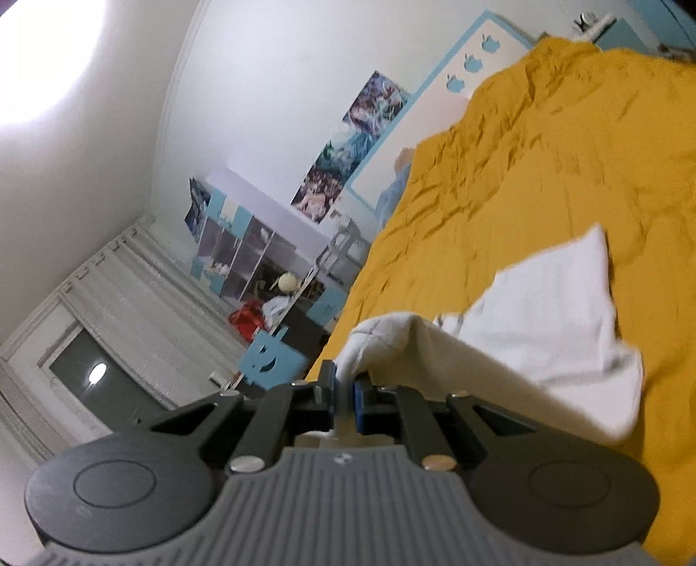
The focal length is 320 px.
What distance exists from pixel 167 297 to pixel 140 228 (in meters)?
1.00

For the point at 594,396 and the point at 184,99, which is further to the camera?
the point at 184,99

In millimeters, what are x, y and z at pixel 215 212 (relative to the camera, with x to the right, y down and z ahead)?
(-1144, -679, 2590)

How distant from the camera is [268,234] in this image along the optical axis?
2509 mm

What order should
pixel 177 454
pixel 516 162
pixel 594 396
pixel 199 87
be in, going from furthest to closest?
pixel 199 87, pixel 516 162, pixel 594 396, pixel 177 454

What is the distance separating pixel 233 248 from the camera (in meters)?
2.79

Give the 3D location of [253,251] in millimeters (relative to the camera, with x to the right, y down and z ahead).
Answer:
(-818, -338, 2715)

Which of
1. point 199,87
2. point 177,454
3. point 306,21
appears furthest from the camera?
point 199,87

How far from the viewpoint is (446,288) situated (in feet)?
2.22

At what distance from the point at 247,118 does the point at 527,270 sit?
2.32m

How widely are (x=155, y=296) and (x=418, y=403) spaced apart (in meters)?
3.50

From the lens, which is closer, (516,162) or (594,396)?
(594,396)

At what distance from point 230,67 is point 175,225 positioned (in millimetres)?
2000

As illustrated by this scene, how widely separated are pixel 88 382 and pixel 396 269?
307.8cm

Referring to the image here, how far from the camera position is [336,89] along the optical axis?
171.8 centimetres

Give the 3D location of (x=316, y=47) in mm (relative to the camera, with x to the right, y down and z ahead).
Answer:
(-190, -1500, 1563)

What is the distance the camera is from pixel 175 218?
316.2 centimetres

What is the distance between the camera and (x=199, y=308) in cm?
309.8

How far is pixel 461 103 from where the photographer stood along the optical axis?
1.47m

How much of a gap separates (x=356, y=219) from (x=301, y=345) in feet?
3.46

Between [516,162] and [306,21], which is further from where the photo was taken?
[306,21]

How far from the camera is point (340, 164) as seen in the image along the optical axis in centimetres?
206.7

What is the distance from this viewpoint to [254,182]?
2451 millimetres
